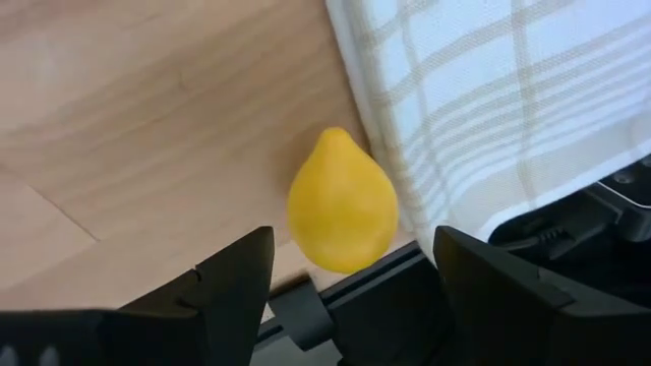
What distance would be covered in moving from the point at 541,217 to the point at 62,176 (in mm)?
215

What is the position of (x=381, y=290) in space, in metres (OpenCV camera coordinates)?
(0.031, 0.061, 0.191)

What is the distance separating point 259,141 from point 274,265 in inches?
2.54

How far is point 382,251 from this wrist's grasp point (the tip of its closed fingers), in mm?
14

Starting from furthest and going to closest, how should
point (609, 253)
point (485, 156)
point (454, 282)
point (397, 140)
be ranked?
1. point (609, 253)
2. point (485, 156)
3. point (397, 140)
4. point (454, 282)

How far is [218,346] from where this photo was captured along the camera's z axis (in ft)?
0.212

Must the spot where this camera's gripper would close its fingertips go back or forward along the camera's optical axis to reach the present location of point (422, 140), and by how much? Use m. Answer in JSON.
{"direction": "forward", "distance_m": 0.021}

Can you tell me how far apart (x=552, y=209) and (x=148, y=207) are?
0.641 ft

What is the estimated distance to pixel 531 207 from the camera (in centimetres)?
16.7

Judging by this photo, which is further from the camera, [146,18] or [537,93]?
[537,93]

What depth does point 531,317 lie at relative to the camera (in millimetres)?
65

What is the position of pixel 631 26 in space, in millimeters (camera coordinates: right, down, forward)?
(122, -64, 131)

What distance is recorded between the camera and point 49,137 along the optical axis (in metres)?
0.102

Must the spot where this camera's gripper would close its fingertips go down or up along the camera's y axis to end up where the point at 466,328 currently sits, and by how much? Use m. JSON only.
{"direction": "down", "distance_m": 0.019}

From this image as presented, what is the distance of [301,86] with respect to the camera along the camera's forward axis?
0.118 meters

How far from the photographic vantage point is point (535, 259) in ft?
0.570

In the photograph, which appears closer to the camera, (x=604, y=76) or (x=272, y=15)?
(x=272, y=15)

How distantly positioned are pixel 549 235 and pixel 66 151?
8.49 inches

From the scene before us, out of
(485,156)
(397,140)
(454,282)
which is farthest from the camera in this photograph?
(485,156)

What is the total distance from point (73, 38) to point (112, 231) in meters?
0.067

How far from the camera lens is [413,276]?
196 millimetres

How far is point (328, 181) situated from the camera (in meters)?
0.108

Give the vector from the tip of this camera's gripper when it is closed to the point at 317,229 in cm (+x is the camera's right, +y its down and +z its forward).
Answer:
(-1.4, -0.5, 0.1)

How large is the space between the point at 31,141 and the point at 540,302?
5.61 inches

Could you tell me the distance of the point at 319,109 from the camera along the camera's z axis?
0.124 meters

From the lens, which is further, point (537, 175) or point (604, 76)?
point (537, 175)

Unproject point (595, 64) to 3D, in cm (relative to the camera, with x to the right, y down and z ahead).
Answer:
(11.2, -5.1, 13.6)
